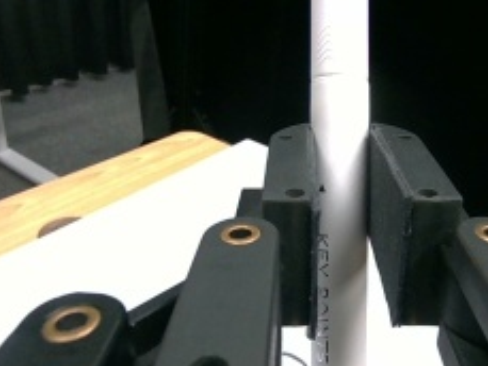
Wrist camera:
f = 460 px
Measured point to point, the white pen @ column 339, row 122 and point column 158, row 105 are 4.7 feet apart.
The real-world distance between point column 388, row 330 and point column 175, row 47 is approximately 3.3 feet.
The white pen @ column 339, row 122 sits 0.3 feet from the camera.
Depth-wise, point column 116, row 69 exceeds point column 175, row 47 by 5.5 feet.
The estimated depth of point column 388, row 330 from the camera is 1.1 feet.
